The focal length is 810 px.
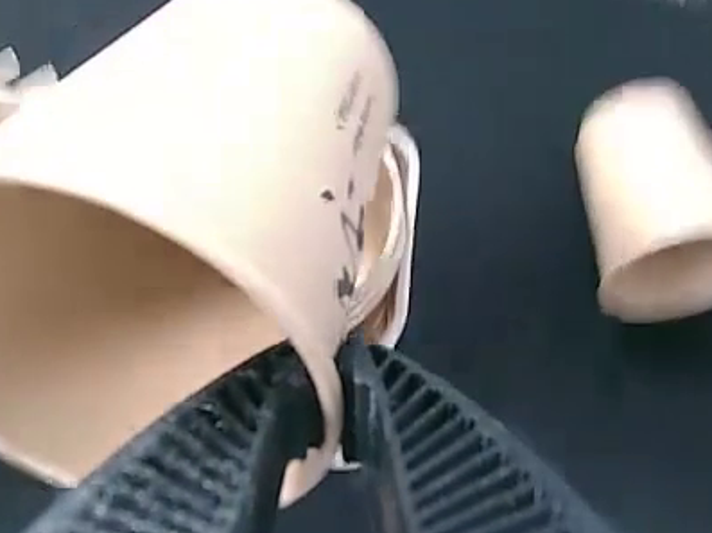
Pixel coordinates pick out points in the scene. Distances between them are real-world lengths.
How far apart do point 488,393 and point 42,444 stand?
0.244m

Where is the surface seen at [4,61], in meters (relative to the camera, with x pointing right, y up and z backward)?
(-0.194, 0.113, -0.453)

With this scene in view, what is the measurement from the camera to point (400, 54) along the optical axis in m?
0.448

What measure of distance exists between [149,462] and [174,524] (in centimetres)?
1.1

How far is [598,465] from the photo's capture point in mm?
356

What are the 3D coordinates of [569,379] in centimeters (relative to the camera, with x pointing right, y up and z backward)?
(9.7, -5.1, -37.2)

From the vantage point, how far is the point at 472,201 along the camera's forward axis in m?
0.410

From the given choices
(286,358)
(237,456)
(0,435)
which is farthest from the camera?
(0,435)

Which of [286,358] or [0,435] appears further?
[0,435]

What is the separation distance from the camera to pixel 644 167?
34.9 centimetres

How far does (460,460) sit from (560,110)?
0.357m

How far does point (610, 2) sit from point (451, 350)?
0.754 feet

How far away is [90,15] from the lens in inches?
18.30

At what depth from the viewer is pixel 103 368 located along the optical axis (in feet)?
0.564

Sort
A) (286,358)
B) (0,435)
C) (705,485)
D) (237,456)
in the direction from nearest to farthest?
(237,456) → (286,358) → (0,435) → (705,485)

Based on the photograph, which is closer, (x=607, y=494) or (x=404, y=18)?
(x=607, y=494)

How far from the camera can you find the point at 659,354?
375 mm

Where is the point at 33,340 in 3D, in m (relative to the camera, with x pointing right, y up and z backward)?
(-0.064, -0.014, -0.164)

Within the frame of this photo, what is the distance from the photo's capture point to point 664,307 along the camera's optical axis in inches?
14.73

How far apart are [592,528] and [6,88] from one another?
0.432 meters

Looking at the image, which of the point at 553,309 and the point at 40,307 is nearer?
the point at 40,307

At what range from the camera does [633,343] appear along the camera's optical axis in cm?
37.8
